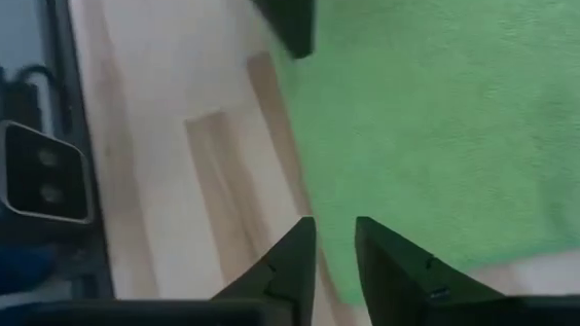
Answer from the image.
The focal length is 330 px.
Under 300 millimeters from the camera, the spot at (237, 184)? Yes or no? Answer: Yes.
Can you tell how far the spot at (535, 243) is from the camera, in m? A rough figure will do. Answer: Approx. 0.14 meters.
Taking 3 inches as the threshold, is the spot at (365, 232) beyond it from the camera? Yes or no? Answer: Yes.
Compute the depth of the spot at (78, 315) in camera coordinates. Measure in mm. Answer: Approx. 35 millimeters.
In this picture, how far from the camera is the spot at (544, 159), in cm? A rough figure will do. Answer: Approx. 15 centimeters.
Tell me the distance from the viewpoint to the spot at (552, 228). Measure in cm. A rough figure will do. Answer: Approx. 14 centimeters.
